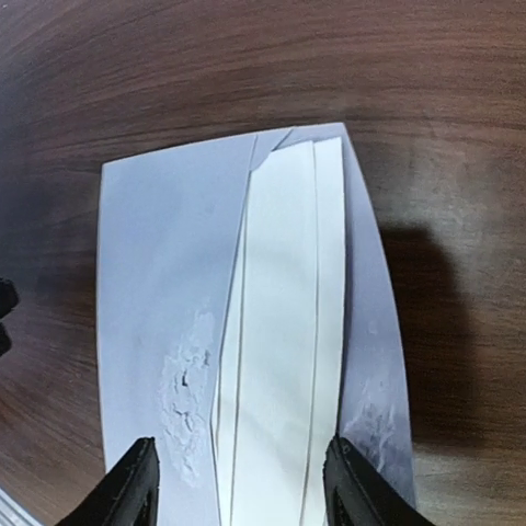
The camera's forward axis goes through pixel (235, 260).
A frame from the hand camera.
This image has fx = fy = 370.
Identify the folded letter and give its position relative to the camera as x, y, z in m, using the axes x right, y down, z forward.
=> (0.016, 0.024, 0.131)
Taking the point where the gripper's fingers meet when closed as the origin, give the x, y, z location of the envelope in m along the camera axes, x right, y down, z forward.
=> (-0.038, -0.048, 0.073)
